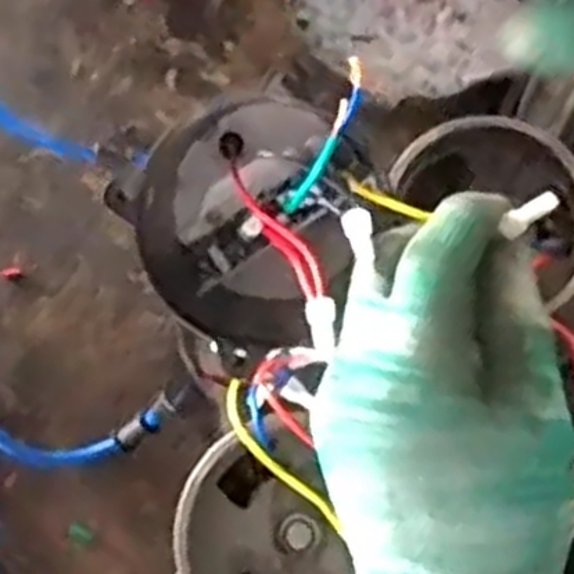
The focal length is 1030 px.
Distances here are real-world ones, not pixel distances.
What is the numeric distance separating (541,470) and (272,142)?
0.584 feet

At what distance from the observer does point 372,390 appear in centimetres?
31.7

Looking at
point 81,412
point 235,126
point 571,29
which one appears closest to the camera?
point 571,29

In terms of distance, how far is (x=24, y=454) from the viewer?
0.57 m

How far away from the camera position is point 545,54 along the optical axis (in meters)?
0.32

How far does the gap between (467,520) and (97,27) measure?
42.6 cm

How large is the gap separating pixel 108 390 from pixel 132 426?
2.4 cm

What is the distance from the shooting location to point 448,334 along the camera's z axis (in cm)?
31.6

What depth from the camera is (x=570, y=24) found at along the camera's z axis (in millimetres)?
310

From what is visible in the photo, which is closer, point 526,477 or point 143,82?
point 526,477

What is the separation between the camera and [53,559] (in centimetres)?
57.0

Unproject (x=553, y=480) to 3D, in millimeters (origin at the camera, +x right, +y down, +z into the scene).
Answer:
(83, 59, 324)

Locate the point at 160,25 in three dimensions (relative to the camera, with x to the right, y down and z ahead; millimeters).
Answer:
(-80, -164, 636)

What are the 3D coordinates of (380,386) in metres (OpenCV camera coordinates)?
(0.028, 0.030, 0.315)

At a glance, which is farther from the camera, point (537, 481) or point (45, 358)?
point (45, 358)

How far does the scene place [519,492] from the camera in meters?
0.32

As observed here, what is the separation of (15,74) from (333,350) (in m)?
0.37

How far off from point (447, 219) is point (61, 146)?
0.31m

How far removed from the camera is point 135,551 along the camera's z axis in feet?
1.85

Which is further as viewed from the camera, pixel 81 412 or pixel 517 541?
pixel 81 412

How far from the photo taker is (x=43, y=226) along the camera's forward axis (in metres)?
0.61

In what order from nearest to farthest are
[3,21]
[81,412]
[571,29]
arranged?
1. [571,29]
2. [81,412]
3. [3,21]
